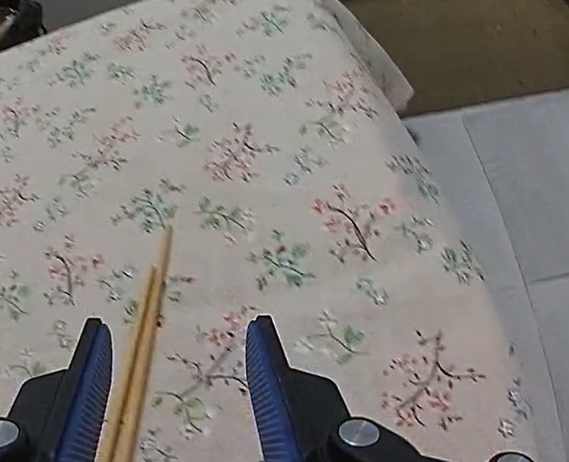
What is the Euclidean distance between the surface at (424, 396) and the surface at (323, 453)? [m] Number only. 0.20
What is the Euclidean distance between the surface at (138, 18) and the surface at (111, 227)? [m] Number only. 0.28
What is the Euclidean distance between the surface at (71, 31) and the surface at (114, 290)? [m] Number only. 0.36
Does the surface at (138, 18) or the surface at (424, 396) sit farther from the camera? surface at (138, 18)
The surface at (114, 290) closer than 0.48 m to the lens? yes
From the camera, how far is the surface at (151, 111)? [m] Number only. 0.43
